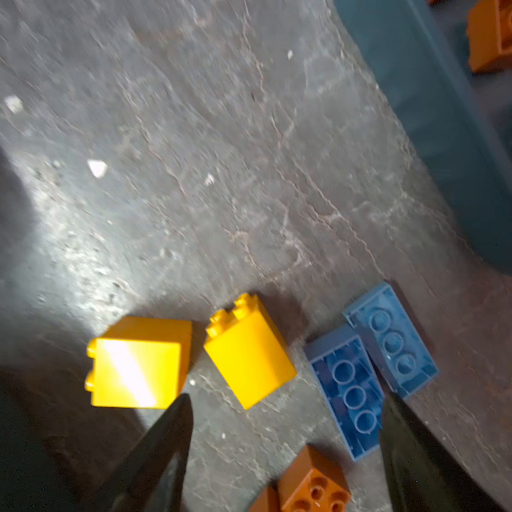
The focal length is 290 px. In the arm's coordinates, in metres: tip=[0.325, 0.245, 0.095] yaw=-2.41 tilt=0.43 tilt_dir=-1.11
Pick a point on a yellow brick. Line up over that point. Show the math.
Yellow brick: at (245, 347)
Where the gripper would land: (266, 349)
Error right in the image ≈ -0.010 m
Error up in the image ≈ 0.001 m
Image right, in the arm's axes = (cos(yaw), sin(yaw)) = (cos(-2.41), sin(-2.41)) = (-0.744, -0.668)
Image up, in the arm's axes = (-sin(yaw), cos(yaw)) = (0.668, -0.744)
Move = error right * image right + error up * image up = -0.010 * (-0.744, -0.668) + 0.001 * (0.668, -0.744) = (0.008, 0.006) m
Goal = tip + move = (0.325, 0.245) + (0.008, 0.006) = (0.333, 0.251) m
Distance to move = sqrt(0.008^2 + 0.006^2) = 0.010 m
Lined up before the move (within 0.02 m)? 0.010 < 0.02, so yes
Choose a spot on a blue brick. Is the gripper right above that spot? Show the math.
Blue brick: at (336, 354)
Where the gripper would land: (266, 349)
Error right in the image ≈ 0.041 m
Error up in the image ≈ -0.010 m
Image right, in the arm's axes = (cos(yaw), sin(yaw)) = (cos(-2.41), sin(-2.41)) = (-0.744, -0.668)
Image up, in the arm's axes = (-sin(yaw), cos(yaw)) = (0.668, -0.744)
Move = error right * image right + error up * image up = 0.041 * (-0.744, -0.668) + (-0.010) * (0.668, -0.744) = (-0.037, -0.020) m
Goal = tip + move = (0.325, 0.245) + (-0.037, -0.020) = (0.288, 0.225) m
Distance to move = sqrt((-0.037)^2 + (-0.020)^2) = 0.042 m
Lined up (within 0.02 m)? 0.042 >= 0.02, so no
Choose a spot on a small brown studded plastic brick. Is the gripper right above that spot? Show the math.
Small brown studded plastic brick: at (314, 487)
Where the gripper would land: (266, 349)
Error right in the image ≈ 0.028 m
Error up in the image ≈ -0.083 m
Image right, in the arm's axes = (cos(yaw), sin(yaw)) = (cos(-2.41), sin(-2.41)) = (-0.744, -0.668)
Image up, in the arm's axes = (-sin(yaw), cos(yaw)) = (0.668, -0.744)
Move = error right * image right + error up * image up = 0.028 * (-0.744, -0.668) + (-0.083) * (0.668, -0.744) = (-0.076, 0.043) m
Goal = tip + move = (0.325, 0.245) + (-0.076, 0.043) = (0.249, 0.288) m
Distance to move = sqrt((-0.076)^2 + 0.043^2) = 0.087 m
Lined up (within 0.02 m)? 0.087 >= 0.02, so no
